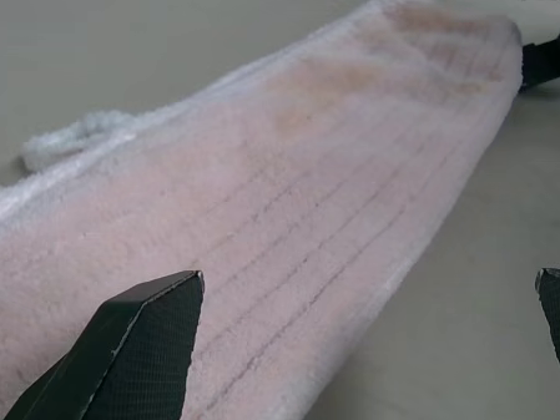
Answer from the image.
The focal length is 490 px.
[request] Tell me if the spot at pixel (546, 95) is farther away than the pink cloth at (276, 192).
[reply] yes
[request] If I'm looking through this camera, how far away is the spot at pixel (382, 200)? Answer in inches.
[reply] It's roughly 7.4 inches from the lens.
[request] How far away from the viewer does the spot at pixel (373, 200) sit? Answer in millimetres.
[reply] Roughly 185 millimetres from the viewpoint.
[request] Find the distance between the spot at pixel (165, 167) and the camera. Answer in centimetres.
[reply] Depth: 17.1 centimetres.
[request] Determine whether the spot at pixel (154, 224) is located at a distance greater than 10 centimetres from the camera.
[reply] yes
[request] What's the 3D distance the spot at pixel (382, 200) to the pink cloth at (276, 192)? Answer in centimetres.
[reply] Roughly 4.3 centimetres in a straight line.
